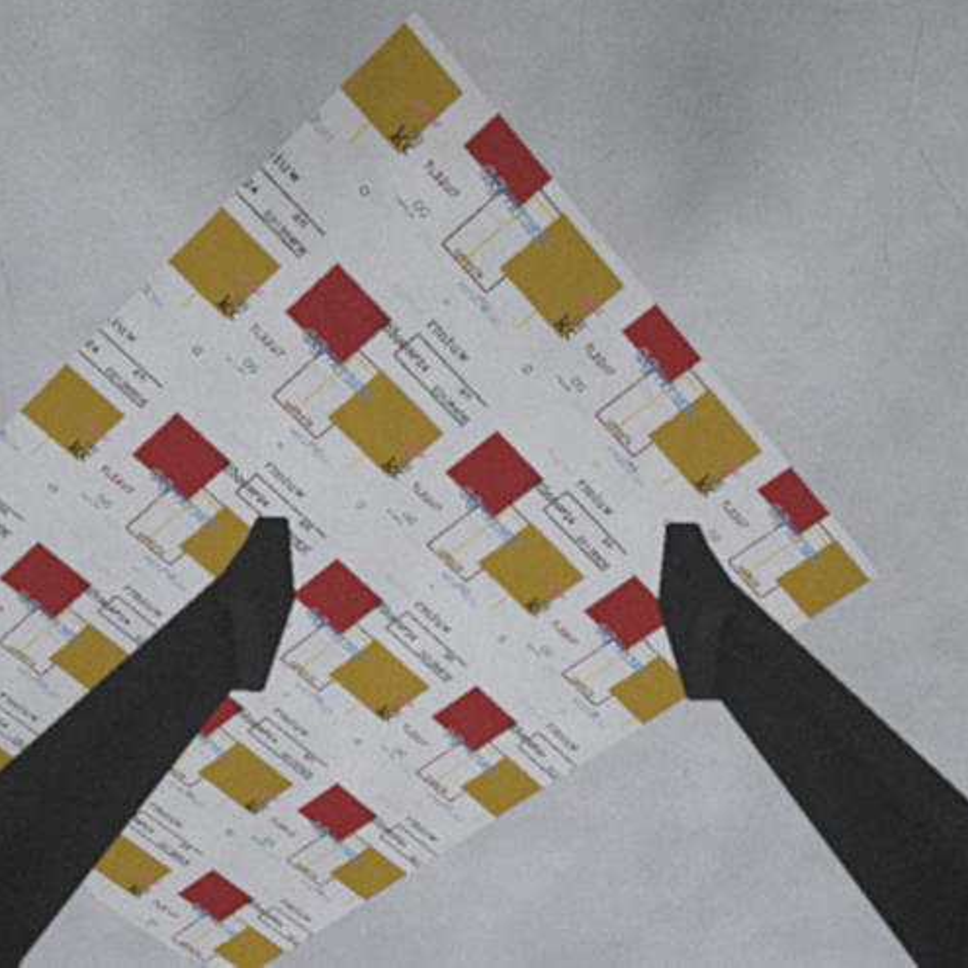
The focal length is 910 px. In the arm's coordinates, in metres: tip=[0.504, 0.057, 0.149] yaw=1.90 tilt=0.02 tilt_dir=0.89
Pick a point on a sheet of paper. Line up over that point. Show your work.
Sheet of paper: at (411, 485)
Where the gripper would land: (474, 384)
Gap right in the picture ≈ -0.019 m
Gap up in the picture ≈ -0.033 m
Picture right, in the arm's axes = (cos(yaw), sin(yaw)) = (cos(1.90), sin(1.90)) = (-0.323, 0.946)
Picture up, in the arm's axes = (-sin(yaw), cos(yaw)) = (-0.946, -0.323)
Move = gap right × picture right + gap up × picture up = -0.019 × (-0.323, 0.946) + (-0.033) × (-0.946, -0.323) = (0.037, -0.007) m
Goal = tip + move = (0.504, 0.057) + (0.037, -0.007) = (0.541, 0.050) m
Length of the move = √(0.037² + (-0.007)²) = 0.038 m
Already lined up (within 0.02 m)? 0.038 ≥ 0.02, so no
